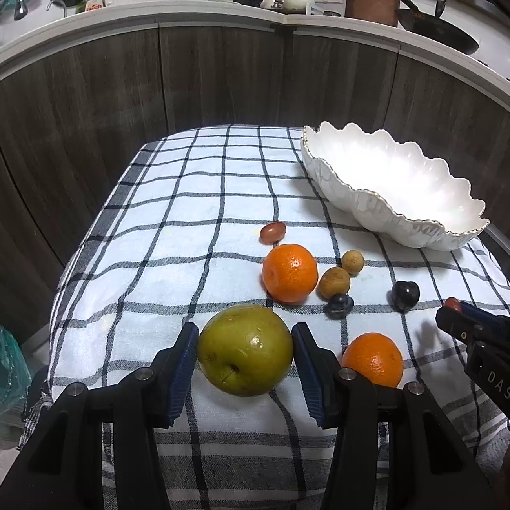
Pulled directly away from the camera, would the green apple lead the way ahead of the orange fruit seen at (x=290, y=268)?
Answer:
No.
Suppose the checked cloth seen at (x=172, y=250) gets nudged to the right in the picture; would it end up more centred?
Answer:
Yes.
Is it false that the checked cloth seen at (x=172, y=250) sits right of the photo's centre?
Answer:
Yes.
